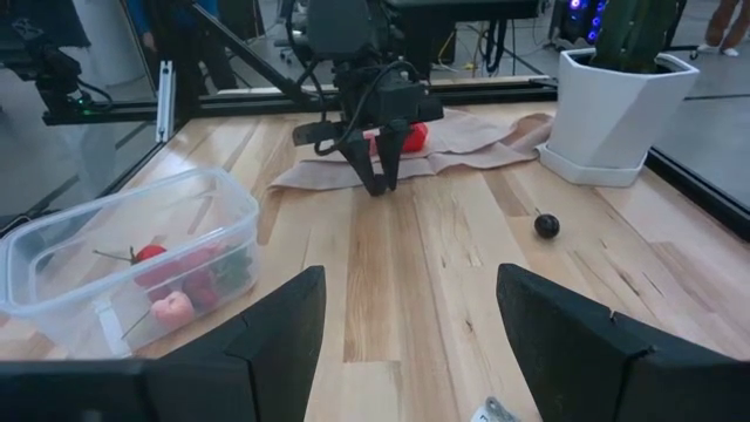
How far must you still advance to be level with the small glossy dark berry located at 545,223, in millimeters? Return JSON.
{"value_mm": 272}
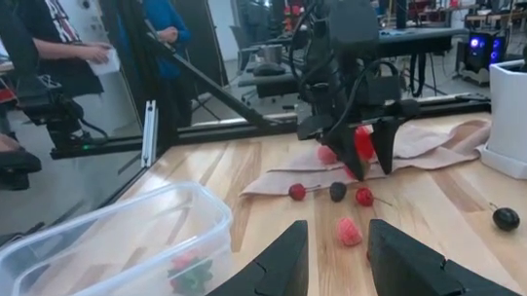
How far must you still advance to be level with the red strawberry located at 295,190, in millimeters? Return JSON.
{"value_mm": 315}
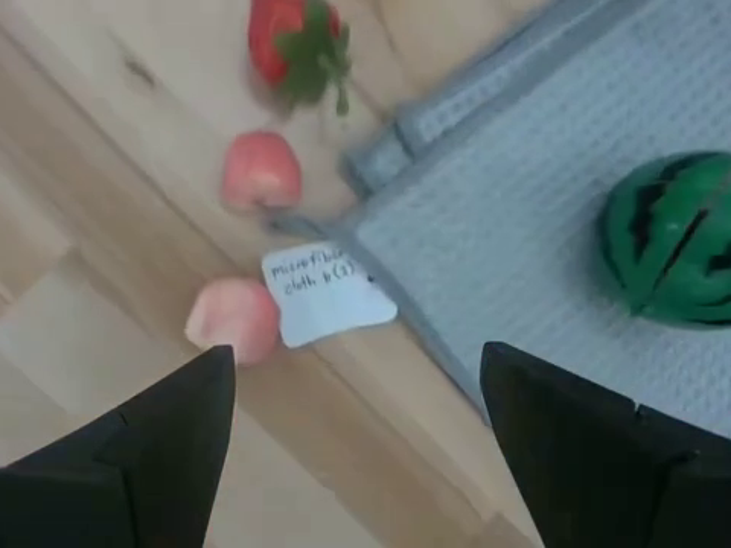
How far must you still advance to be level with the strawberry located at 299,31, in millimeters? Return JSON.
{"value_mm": 83}
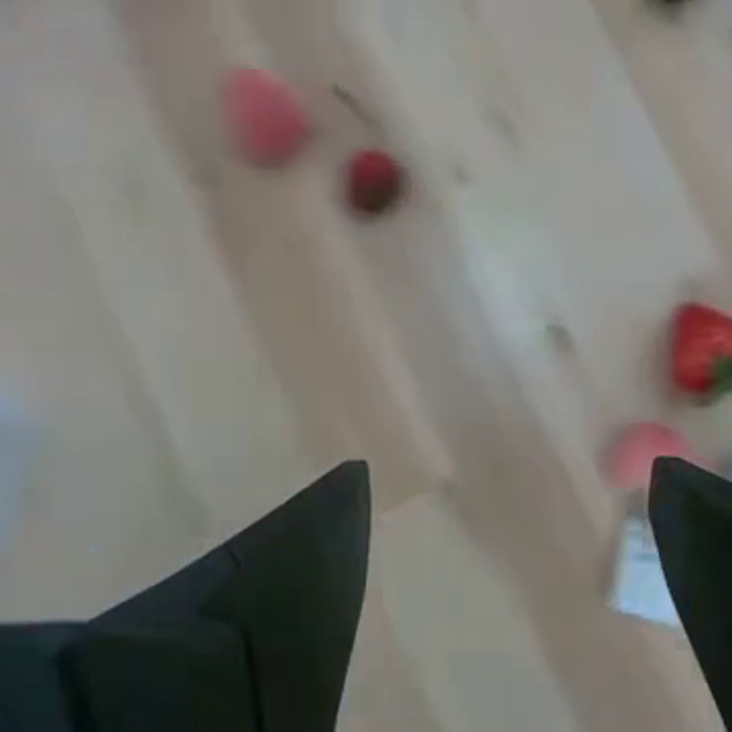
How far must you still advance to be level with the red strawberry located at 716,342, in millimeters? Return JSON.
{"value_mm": 136}
